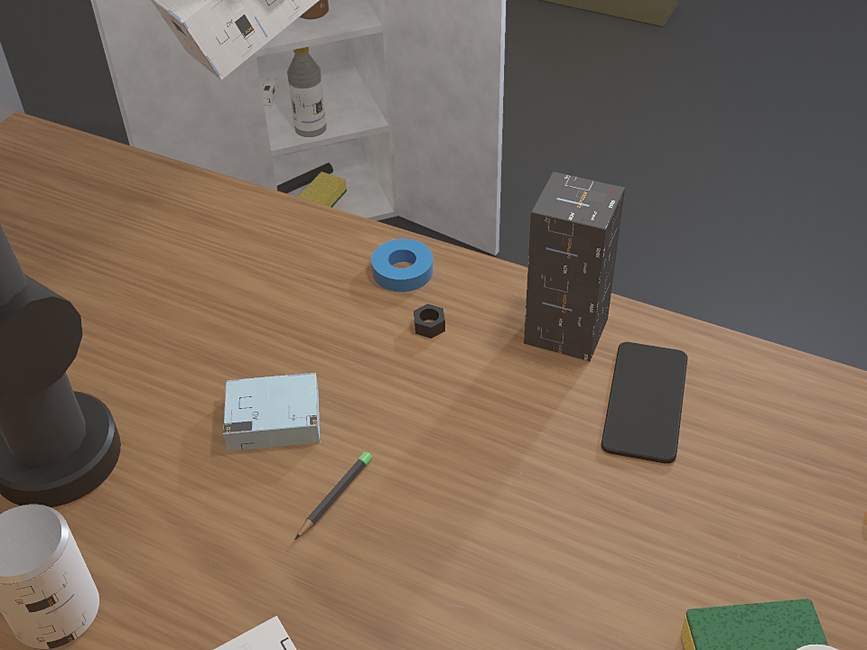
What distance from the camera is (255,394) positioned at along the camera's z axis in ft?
3.457

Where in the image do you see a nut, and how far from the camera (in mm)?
(426, 315), 1156 mm

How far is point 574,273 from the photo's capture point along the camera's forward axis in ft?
3.400

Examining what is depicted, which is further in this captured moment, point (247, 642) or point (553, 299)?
point (553, 299)

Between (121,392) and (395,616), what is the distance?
388mm

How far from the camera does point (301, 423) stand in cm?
102.5

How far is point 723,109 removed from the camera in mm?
2617

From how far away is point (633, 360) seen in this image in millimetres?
1101

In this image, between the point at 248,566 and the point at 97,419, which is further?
the point at 97,419

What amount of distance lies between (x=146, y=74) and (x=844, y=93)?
1712 mm

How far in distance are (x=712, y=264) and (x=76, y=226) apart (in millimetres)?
1372

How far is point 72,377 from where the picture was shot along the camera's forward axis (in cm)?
111.2

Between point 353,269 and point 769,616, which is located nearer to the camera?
point 769,616

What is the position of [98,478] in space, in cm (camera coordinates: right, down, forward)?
(-31.4, 14.4, 100.3)

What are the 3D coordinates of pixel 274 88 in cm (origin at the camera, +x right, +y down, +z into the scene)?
(-33.5, -49.8, 224.4)

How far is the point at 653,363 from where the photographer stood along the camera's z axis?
109.7cm

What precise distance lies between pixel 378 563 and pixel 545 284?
320mm

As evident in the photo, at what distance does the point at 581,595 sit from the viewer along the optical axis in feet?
3.013
